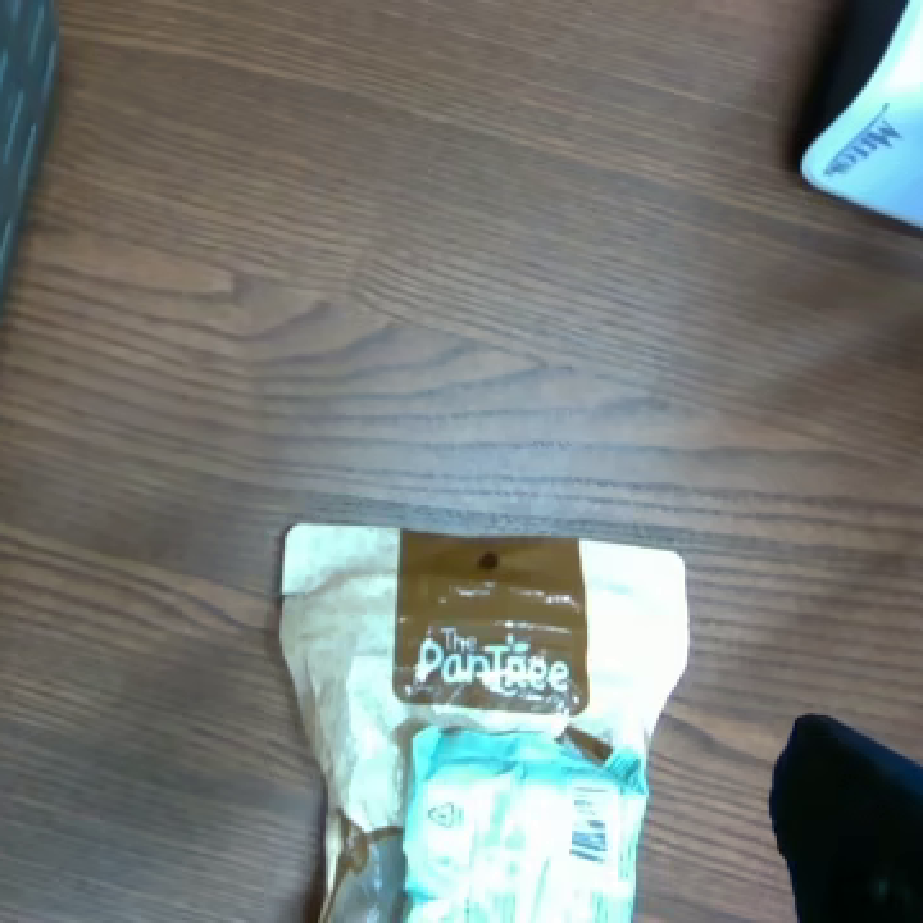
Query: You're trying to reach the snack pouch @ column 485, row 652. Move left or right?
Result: right
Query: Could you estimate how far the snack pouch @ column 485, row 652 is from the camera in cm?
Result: 29.6
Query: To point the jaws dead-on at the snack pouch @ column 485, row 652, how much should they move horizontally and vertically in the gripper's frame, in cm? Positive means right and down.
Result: 4.9, 11.8
